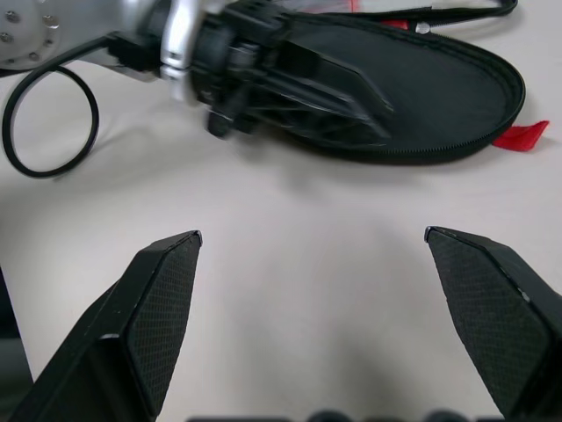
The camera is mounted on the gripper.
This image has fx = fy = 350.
Question: Judging by depth only, is the spot at (166, 138) nearer to the viewer than the spot at (382, 369)?
Answer: nope

Question: In this image, which is closer: the spot at (494, 352) or the spot at (486, 19)?
Answer: the spot at (494, 352)

Question: Relative to the spot at (203, 89), how far back does the spot at (138, 152) sit, in cm? Round it.
Answer: about 7 cm

Question: How far is the spot at (488, 253) from me, looking through this camera, in cm? Round it.
Answer: about 8 cm

Question: Find the distance between the spot at (138, 152) and the spot at (382, 369). Measure in cm. Round it.
Answer: about 22 cm

